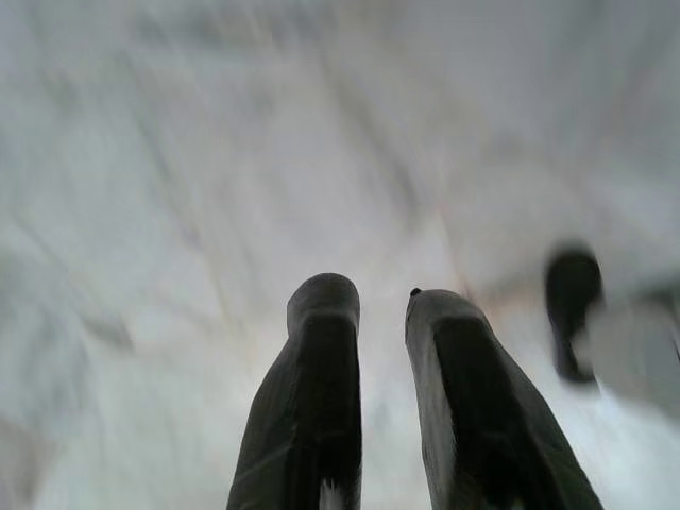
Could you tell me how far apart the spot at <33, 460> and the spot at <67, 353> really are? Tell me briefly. Close to 9.7 inches.
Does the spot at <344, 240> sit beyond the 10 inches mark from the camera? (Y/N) Y
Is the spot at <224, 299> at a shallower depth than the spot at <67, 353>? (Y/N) Y
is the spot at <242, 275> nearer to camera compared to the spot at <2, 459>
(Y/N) Y
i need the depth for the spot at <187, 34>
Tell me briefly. That's 31.9 inches.
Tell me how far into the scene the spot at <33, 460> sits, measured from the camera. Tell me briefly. That's 35.2 inches.
